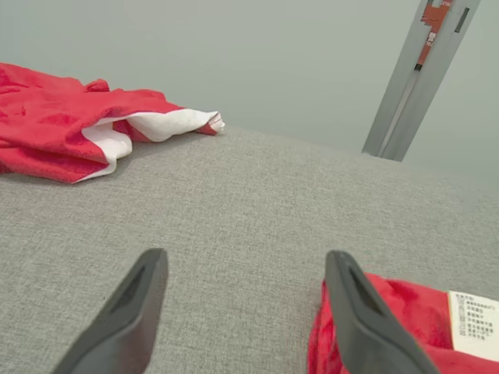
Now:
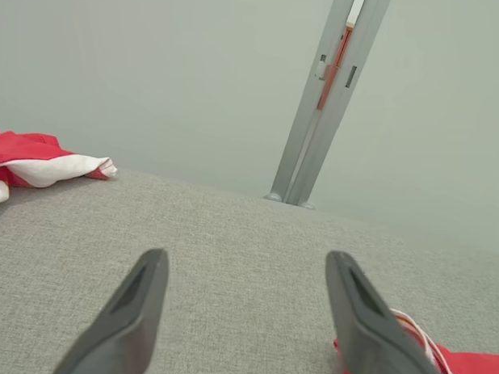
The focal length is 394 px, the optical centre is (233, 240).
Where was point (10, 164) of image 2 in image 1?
[133, 117]
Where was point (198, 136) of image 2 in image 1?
[288, 93]
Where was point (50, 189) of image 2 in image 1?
[166, 143]
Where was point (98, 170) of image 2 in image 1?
[208, 125]
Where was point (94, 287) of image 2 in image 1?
[224, 238]
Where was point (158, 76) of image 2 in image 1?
[250, 29]
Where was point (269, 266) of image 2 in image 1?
[394, 223]
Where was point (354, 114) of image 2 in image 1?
[464, 63]
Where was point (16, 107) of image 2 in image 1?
[109, 69]
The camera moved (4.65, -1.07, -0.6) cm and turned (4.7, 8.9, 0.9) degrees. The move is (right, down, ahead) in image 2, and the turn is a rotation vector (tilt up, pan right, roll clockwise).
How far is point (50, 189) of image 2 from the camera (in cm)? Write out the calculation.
Same point in image 1: (166, 143)
Lens distortion: small
Without the rotation = (166, 143) rotated by (-4.7, -8.9, -0.9) degrees = (101, 175)
Parallax in x = 101 - 50 = 51 px
Pixels from centre = 101 - 233 = -132 px
Depth = (focal length * move right - pixels from centre * move ahead) / parallax = (394 * 4.65 - (-132) * (-0.6)) / 51 = (1832.1 - 79.2) / 51 = 1752.9 / 51 = 34.4 cm
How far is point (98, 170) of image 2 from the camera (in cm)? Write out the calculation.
Same point in image 1: (208, 125)
Lens distortion: small
Without the rotation = (208, 125) rotated by (-4.7, -8.9, -0.9) degrees = (145, 158)
Parallax in x = 145 - 98 = 47 px
Pixels from centre = 145 - 233 = -88 px
Depth = (focal length * move right - pixels from centre * move ahead) / parallax = (394 * 4.65 - (-88) * (-0.6)) / 47 = (1832.1 - 52.8) / 47 = 1779.3 / 47 = 37.9 cm
